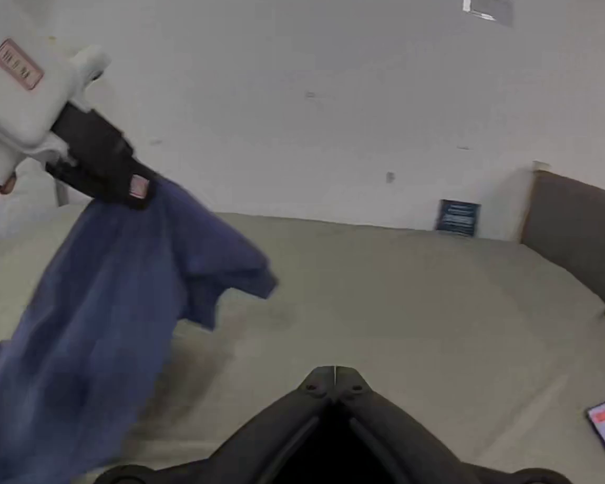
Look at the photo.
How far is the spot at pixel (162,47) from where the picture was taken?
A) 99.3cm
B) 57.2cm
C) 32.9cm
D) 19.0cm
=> A
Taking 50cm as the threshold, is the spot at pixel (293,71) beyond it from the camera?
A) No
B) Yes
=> B
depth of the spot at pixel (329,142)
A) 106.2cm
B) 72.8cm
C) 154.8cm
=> A
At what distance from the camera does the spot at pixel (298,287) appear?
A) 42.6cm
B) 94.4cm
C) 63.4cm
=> C
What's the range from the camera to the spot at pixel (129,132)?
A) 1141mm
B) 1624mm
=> A
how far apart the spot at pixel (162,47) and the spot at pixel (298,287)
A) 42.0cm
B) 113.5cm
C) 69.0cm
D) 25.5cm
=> B
